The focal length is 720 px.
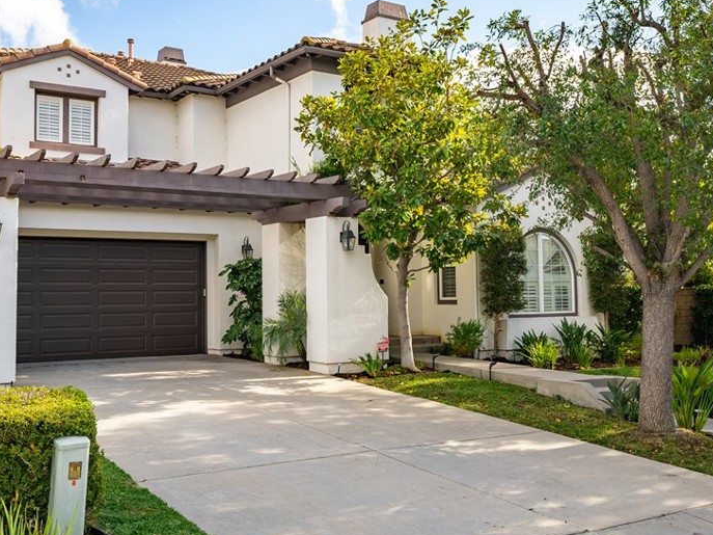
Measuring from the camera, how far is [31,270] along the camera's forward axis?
14.2m

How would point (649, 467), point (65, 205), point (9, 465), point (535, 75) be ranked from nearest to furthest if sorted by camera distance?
1. point (9, 465)
2. point (649, 467)
3. point (535, 75)
4. point (65, 205)

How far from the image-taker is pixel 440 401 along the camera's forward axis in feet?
34.4

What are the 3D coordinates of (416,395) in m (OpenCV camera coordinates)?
(0.90, 1.93, 11.00)

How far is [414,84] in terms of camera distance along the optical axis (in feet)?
39.1

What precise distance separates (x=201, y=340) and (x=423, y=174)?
7.12m

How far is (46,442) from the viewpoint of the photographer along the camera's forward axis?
4357 millimetres

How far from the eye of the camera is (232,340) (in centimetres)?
1527

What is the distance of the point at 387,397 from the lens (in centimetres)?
1077

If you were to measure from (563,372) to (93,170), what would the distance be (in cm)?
823

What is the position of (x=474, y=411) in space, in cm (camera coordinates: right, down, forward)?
(158, 193, 981)

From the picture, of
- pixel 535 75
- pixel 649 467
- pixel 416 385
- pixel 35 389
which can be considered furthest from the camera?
pixel 416 385

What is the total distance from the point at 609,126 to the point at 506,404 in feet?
14.0

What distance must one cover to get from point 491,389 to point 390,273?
220 inches

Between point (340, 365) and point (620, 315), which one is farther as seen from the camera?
point (620, 315)

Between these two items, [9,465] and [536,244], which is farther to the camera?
[536,244]

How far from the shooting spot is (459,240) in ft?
40.1

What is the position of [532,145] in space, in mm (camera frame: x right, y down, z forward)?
(2032, -1403, 8411)

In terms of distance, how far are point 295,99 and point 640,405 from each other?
10327 mm

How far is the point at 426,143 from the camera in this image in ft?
38.4

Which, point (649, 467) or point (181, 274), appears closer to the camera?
point (649, 467)

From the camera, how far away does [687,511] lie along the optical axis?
231 inches

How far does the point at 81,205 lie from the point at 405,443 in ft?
30.5
